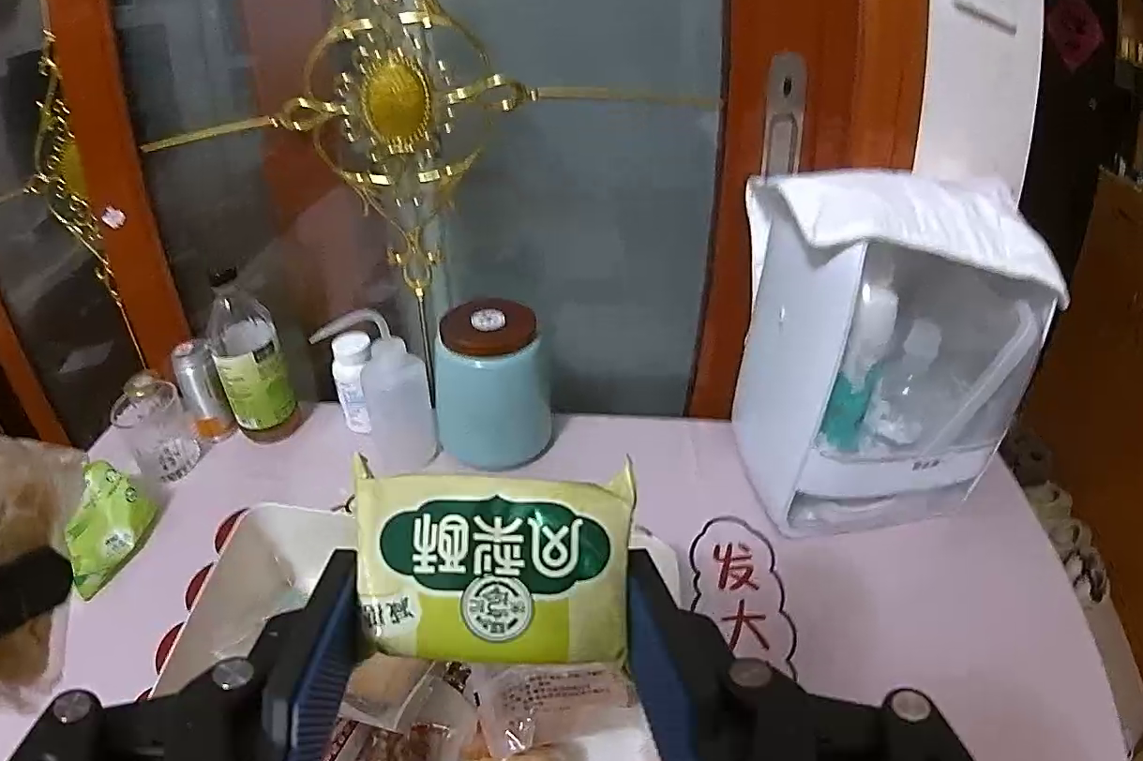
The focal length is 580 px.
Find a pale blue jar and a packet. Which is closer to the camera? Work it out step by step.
Pale blue jar: pixel (489, 348), depth: about 47.8 cm
Packet: pixel (474, 568), depth: about 10.6 cm
Comparison: 10.6 < 47.8
Answer: packet
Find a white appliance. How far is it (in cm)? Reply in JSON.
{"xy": [907, 302], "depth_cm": 32.6}
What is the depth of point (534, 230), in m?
0.527
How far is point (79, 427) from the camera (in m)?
0.857
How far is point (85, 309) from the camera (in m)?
0.689
